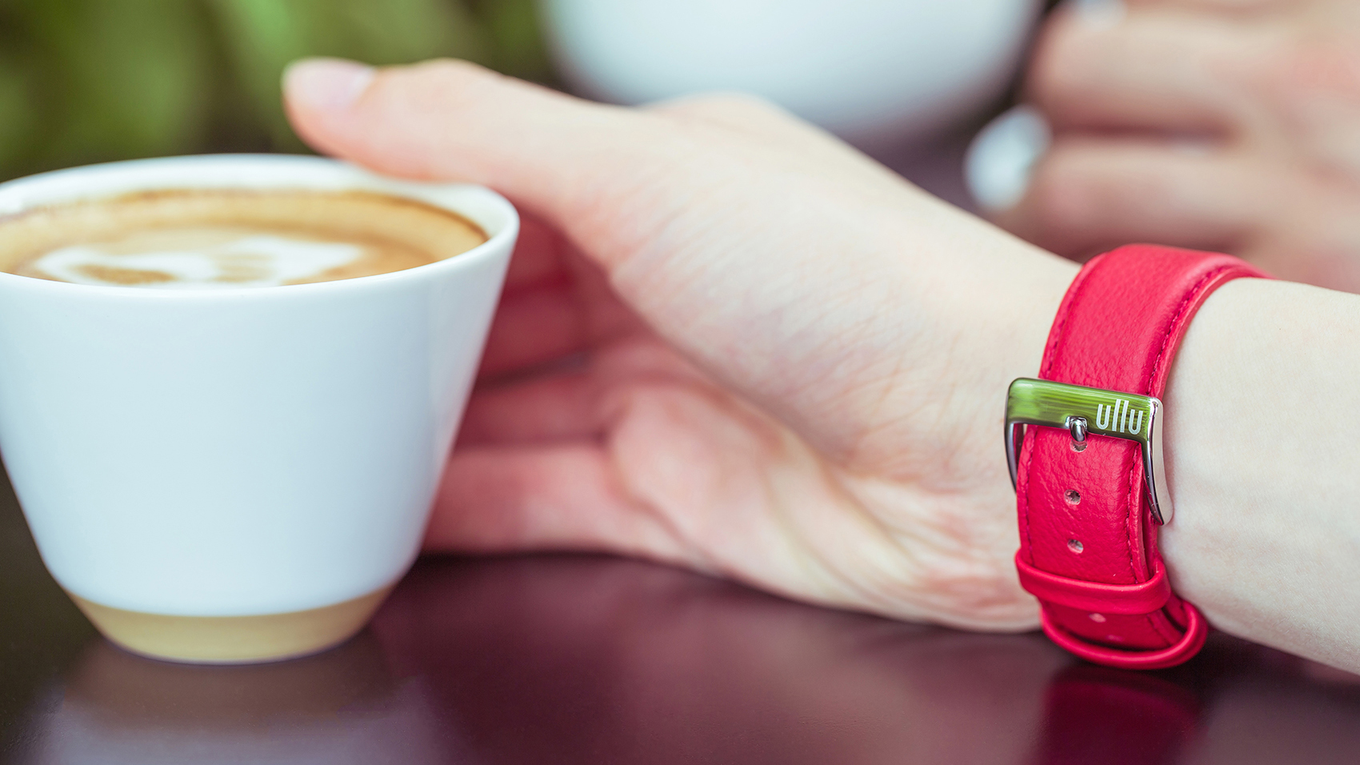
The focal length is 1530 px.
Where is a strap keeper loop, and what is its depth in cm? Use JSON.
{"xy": [1097, 591], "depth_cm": 19.6}
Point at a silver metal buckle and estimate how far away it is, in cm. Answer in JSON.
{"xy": [1091, 421], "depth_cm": 19.1}
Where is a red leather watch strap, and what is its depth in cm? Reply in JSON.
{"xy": [1106, 478], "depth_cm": 19.2}
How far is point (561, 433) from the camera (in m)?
0.281
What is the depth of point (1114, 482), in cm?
19.1
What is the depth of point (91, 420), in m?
0.180
